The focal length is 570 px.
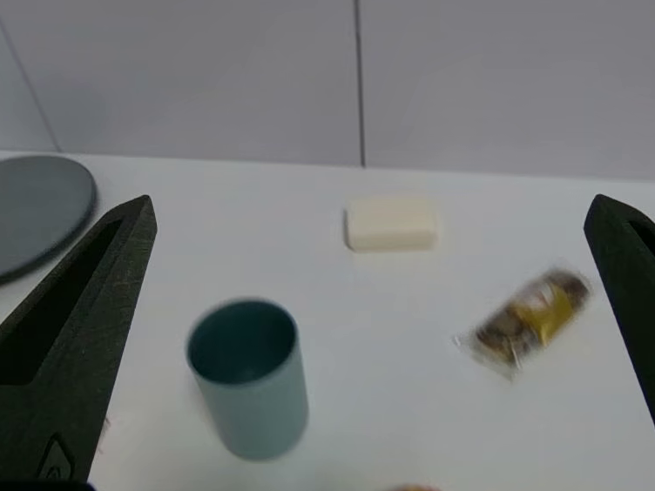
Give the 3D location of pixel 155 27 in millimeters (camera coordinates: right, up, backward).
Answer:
(-188, 238, -614)

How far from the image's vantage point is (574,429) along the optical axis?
42.2 centimetres

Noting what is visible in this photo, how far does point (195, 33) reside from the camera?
0.61 metres

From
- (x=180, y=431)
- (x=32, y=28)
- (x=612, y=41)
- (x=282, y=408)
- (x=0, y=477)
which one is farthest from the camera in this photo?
(x=32, y=28)

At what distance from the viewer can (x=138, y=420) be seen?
1.476 ft

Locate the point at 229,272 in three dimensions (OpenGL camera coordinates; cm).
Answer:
(-10.0, -2.7, -57.6)

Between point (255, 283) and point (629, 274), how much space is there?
18.59 inches

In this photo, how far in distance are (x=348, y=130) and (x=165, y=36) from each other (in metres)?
0.23

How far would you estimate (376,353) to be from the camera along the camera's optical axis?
487mm

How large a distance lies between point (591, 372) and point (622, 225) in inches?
15.52

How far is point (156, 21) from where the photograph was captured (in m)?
0.61

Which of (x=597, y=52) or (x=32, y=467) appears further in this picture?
(x=597, y=52)

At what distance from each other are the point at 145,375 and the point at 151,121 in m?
0.35

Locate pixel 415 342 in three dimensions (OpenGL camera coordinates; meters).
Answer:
(0.076, -0.084, -0.494)

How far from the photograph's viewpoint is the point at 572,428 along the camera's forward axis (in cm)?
42.2

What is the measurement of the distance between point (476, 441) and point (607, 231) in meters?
0.34

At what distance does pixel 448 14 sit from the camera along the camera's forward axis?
0.54 meters

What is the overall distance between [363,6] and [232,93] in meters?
0.19

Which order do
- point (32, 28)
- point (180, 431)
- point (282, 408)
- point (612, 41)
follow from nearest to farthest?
1. point (282, 408)
2. point (180, 431)
3. point (612, 41)
4. point (32, 28)

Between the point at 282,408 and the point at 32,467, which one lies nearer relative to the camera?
the point at 32,467

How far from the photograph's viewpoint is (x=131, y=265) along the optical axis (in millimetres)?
113

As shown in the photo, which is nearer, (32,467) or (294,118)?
(32,467)

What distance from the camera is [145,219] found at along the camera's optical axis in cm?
12.2
